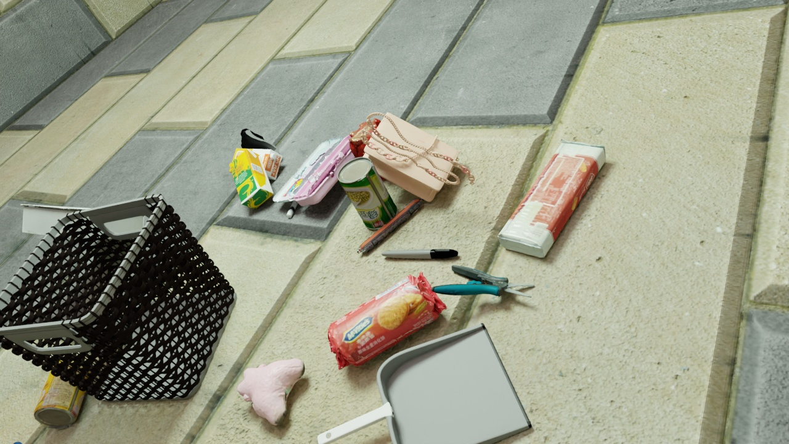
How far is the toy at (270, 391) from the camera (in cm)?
83.2
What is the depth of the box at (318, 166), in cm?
117.1
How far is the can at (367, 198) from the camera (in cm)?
100.3
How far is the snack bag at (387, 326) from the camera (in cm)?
82.4
